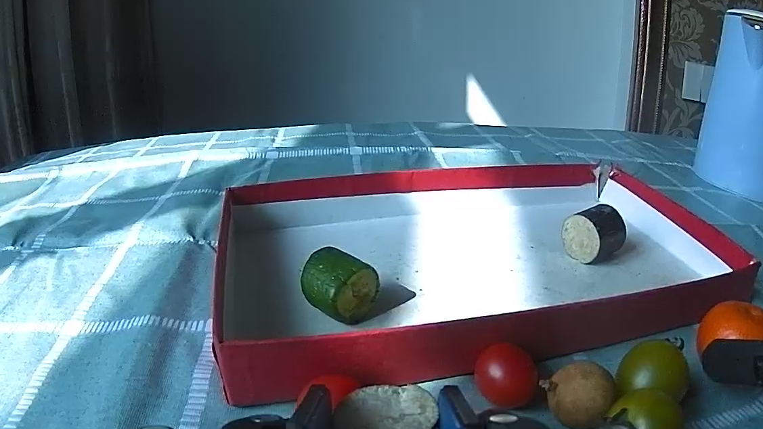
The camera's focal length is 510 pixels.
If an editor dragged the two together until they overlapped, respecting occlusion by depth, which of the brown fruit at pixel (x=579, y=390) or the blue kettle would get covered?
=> the blue kettle
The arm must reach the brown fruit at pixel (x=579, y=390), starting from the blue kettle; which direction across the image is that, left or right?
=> left
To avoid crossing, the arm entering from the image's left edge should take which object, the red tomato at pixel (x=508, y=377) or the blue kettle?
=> the red tomato
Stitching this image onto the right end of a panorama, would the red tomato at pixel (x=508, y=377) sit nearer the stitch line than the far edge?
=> no
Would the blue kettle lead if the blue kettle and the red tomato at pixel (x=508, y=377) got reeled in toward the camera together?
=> no
